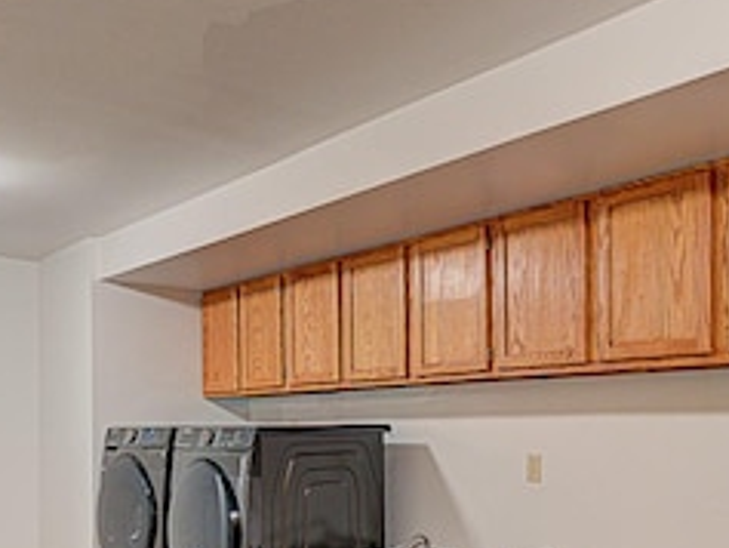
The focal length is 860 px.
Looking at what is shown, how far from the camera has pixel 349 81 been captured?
2707 mm

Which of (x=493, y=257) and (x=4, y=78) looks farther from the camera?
(x=493, y=257)

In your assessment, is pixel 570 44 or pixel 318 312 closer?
pixel 570 44

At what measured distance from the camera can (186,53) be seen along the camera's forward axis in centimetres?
257

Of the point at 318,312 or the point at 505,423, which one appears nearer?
the point at 505,423

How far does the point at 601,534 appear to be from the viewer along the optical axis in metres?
3.10

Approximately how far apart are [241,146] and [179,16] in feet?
3.19

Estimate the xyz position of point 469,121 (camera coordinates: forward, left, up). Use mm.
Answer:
(2653, -324, 434)

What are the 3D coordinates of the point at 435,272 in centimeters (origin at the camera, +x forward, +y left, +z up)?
(362, -31, -1)

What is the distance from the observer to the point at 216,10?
91.3 inches

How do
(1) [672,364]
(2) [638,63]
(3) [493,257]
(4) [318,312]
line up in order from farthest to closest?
(4) [318,312]
(3) [493,257]
(1) [672,364]
(2) [638,63]

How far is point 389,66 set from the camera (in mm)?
2591

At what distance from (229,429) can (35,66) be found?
63.8 inches

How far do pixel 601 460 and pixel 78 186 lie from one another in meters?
2.44

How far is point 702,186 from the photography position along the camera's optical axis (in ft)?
8.77

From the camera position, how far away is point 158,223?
4.28 m

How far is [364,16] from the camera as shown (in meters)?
2.31

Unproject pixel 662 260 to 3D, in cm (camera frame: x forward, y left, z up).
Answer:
(277, -98, 4)

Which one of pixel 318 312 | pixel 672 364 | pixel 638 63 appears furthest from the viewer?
pixel 318 312

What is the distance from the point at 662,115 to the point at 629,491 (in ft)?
4.70

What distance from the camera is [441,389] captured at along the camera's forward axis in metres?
3.86

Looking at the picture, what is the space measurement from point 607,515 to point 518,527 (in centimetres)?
45

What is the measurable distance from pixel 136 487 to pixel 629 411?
2.44 metres
